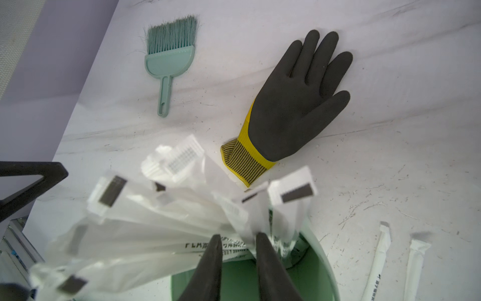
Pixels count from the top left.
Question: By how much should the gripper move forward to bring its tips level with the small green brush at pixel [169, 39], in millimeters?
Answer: Around 345 millimeters forward.

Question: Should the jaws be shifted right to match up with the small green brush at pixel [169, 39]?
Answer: No.

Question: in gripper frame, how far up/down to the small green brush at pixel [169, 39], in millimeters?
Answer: You'd move 118 millimeters up.

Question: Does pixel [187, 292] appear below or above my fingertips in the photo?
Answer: In the photo, pixel [187, 292] is below the fingertips.

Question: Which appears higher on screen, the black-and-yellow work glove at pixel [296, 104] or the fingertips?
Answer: The black-and-yellow work glove at pixel [296, 104] is higher in the frame.

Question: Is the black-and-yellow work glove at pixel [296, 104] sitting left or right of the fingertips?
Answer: Right, I think.

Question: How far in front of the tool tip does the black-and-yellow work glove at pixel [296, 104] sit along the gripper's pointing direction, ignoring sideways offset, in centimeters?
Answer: Roughly 18.1 centimeters ahead of the tips.

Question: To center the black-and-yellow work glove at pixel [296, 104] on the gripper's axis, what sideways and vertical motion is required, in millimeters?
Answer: Move 83 millimeters right and 30 millimeters up.

